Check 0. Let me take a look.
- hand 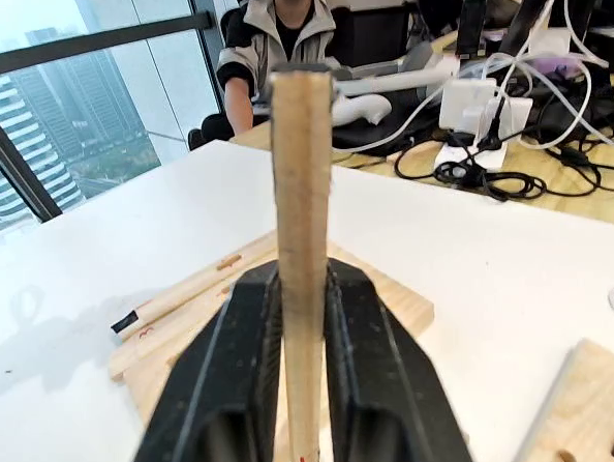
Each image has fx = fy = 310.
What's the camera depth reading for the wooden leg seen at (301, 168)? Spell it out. Seventy-three millimetres
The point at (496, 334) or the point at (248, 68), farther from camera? The point at (248, 68)
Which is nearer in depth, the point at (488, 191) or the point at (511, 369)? The point at (511, 369)
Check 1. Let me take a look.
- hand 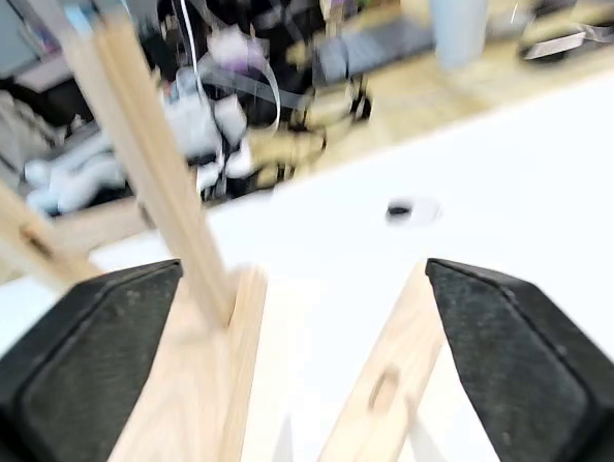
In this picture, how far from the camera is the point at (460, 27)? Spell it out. Four hundred eighty-seven millimetres
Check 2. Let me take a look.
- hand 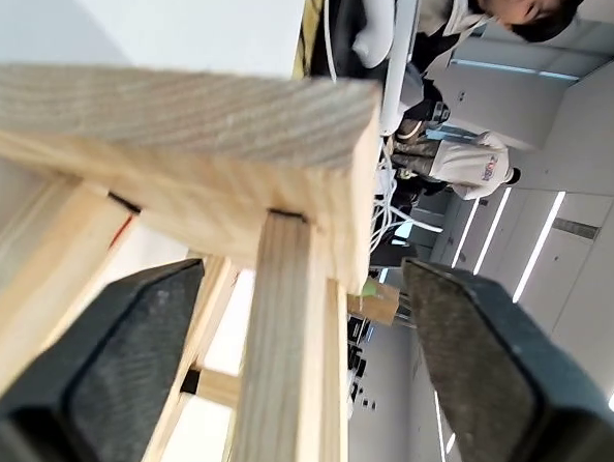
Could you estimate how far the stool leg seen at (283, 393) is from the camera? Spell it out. Sixty-eight millimetres
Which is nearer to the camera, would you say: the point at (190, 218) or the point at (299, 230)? The point at (299, 230)
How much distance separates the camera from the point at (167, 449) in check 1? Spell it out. One hundred ninety-one millimetres
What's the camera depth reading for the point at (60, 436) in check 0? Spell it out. Two hundred forty-one millimetres
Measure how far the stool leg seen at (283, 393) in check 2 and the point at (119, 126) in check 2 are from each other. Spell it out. Seventy-two millimetres
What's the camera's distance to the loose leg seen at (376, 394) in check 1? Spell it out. One hundred eighty-three millimetres
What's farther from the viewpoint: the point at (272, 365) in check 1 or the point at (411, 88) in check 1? The point at (411, 88) in check 1
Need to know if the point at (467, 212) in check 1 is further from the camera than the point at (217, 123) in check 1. No
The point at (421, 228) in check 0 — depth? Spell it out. Three hundred ninety-four millimetres
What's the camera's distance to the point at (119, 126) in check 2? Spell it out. Seventy-four millimetres
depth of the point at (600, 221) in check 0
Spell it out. Three hundred sixty-six millimetres
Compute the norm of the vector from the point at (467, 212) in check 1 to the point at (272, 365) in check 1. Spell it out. Two hundred sixteen millimetres
